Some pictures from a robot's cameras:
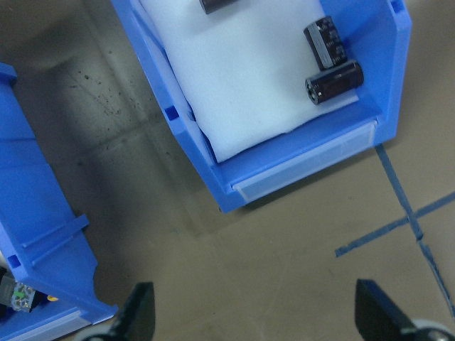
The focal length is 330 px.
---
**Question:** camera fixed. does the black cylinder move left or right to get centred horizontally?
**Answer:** Left

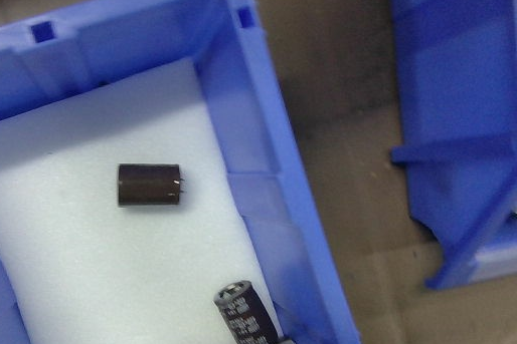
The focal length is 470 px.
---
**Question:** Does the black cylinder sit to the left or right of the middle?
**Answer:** Left

